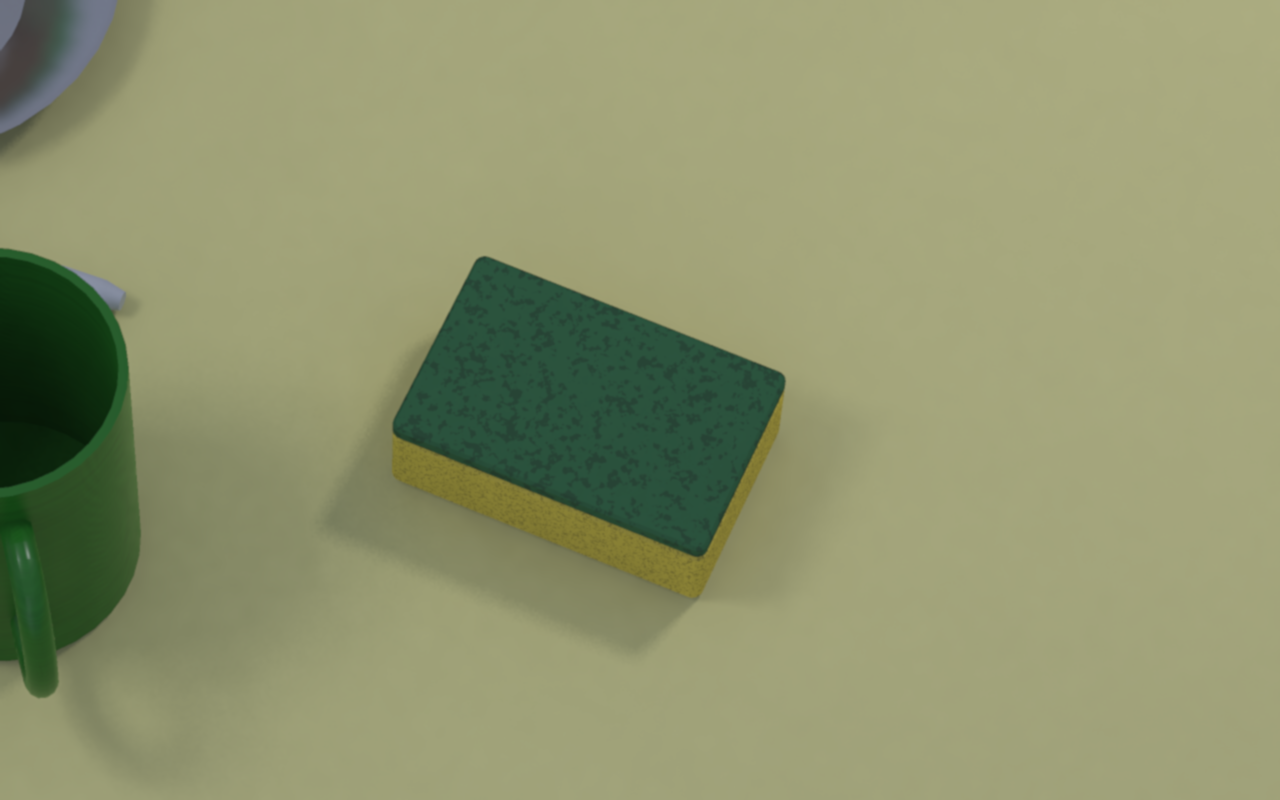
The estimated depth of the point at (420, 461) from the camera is 5.9 feet.
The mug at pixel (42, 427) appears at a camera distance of 6.0 feet.
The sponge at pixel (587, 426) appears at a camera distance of 5.9 feet.
